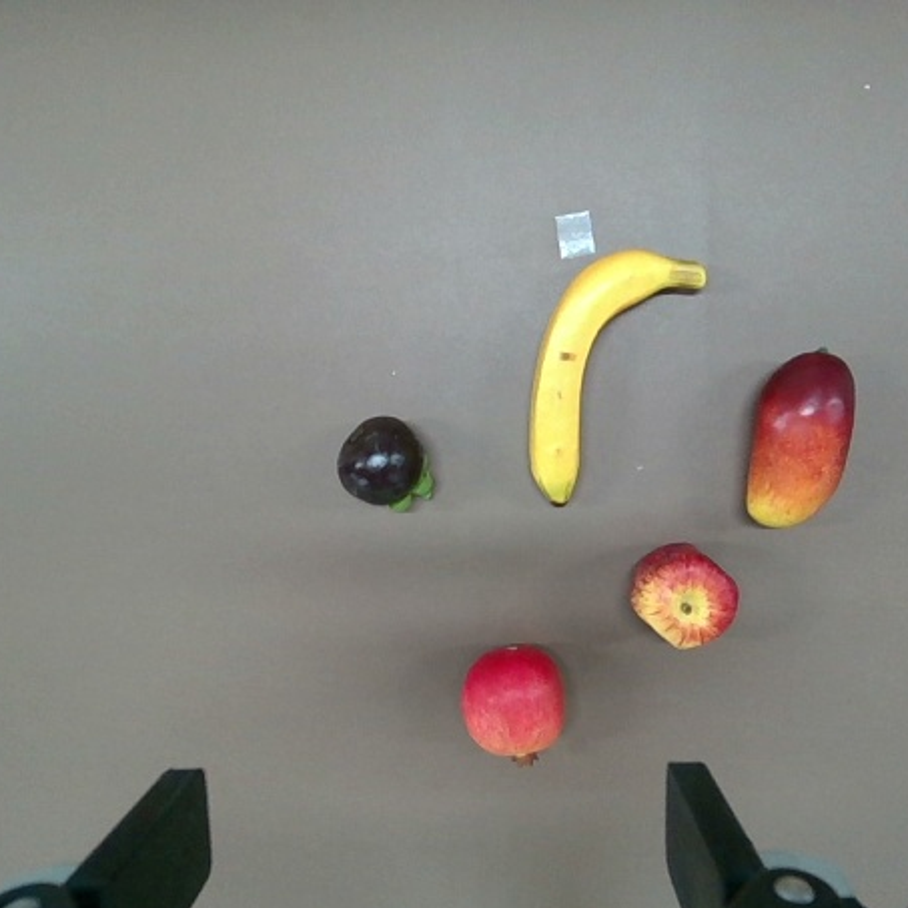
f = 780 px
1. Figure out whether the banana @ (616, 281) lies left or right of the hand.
right
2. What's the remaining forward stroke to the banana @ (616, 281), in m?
0.37 m
